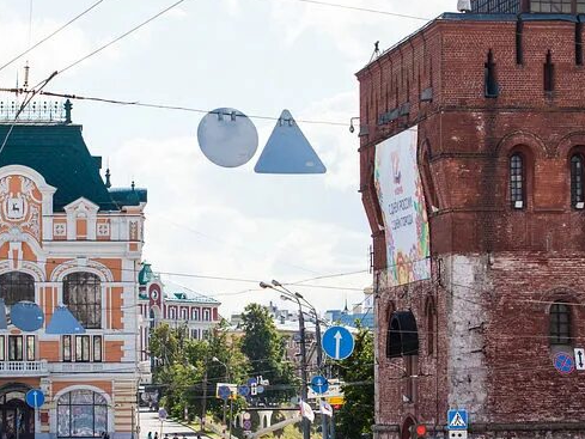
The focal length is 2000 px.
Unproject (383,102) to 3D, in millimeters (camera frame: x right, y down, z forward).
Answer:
(2325, -3004, 51458)

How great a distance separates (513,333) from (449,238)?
265cm

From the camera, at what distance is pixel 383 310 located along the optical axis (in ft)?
171

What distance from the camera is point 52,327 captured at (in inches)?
2226

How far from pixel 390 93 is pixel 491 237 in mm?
5903

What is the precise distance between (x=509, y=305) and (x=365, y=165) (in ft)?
28.1

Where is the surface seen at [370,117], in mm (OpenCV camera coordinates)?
(2043, -2677, 52855)

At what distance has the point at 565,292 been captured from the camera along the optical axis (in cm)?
4690

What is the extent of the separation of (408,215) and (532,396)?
564cm

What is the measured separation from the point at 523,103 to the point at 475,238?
3343mm

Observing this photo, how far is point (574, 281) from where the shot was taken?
46.9 m

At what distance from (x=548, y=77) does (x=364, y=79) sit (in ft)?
24.7

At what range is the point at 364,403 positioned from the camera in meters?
68.3

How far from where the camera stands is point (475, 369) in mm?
46626

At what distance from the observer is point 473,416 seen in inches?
1829

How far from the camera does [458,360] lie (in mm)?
46732

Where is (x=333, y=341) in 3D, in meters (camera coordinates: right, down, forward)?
(0.87, 2.63, 43.30)

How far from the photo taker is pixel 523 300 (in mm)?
46666
